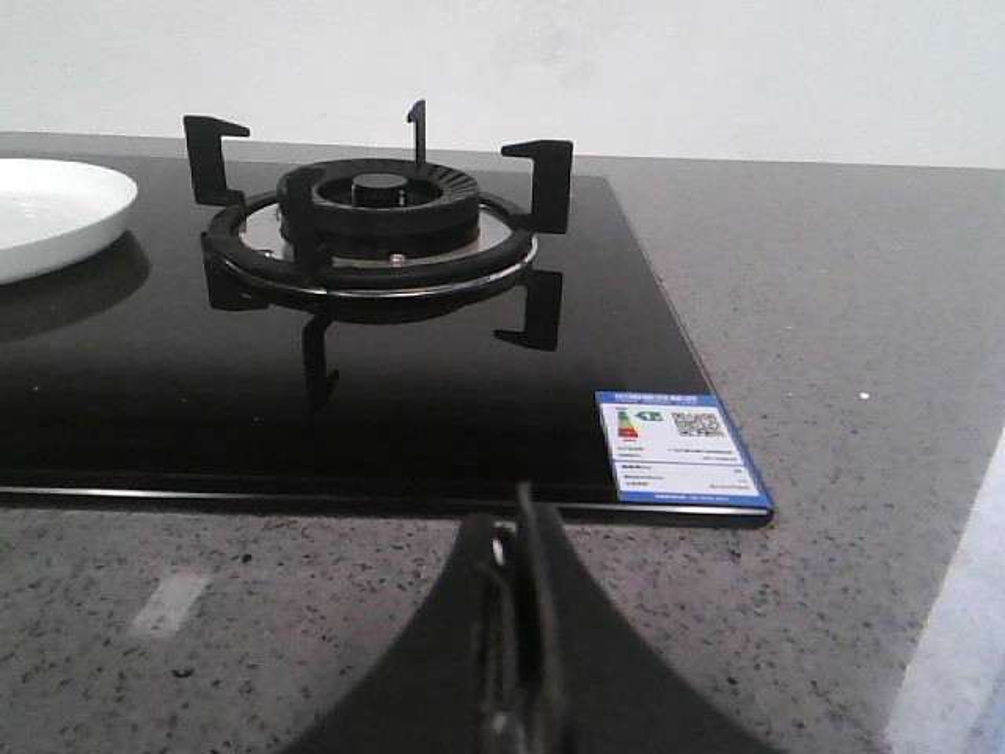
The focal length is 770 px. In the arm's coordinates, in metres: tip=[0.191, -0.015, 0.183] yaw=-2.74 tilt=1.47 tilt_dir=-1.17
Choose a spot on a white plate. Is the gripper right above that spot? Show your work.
White plate: at (65, 211)
Spot straight below the gripper: below the picture
Error right in the picture ~ -0.251 m
Error up in the picture ~ 0.341 m
Picture right, in the arm's axes = (cos(yaw), sin(yaw)) = (cos(-2.74), sin(-2.74)) = (-0.920, -0.391)
Picture up, in the arm's axes = (-sin(yaw), cos(yaw)) = (0.391, -0.920)
Move = error right * picture right + error up * picture up = -0.251 * (-0.920, -0.391) + 0.341 * (0.391, -0.920) = (0.364, -0.216) m
Goal = tip + move = (0.191, -0.015) + (0.364, -0.216) = (0.555, -0.231) m
Distance to move = sqrt(0.364**2 + (-0.216)**2) = 0.423 m
Lined up (within 0.02 m)? 0.423 >= 0.02, so no
